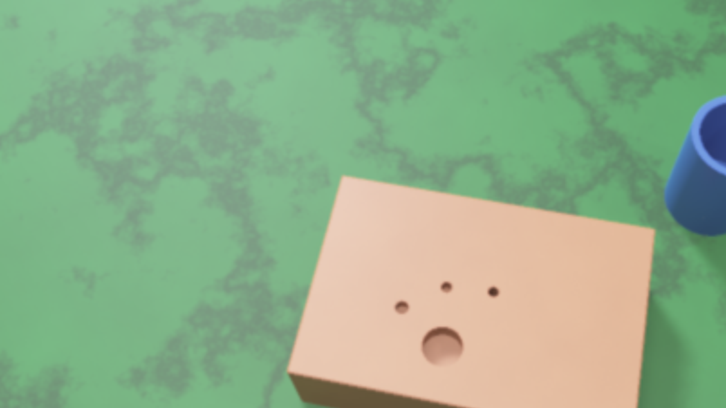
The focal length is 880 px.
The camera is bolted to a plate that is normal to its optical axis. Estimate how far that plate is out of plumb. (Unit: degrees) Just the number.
61
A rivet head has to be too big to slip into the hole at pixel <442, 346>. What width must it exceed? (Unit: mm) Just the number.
15
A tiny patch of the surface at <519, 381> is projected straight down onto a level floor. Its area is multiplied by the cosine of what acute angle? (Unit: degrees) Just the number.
0
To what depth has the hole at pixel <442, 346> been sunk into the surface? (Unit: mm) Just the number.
9
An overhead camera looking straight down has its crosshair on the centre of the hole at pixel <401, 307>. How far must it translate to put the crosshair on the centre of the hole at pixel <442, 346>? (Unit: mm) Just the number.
20
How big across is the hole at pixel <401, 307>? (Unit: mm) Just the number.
5
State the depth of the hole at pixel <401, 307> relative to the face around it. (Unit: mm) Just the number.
5
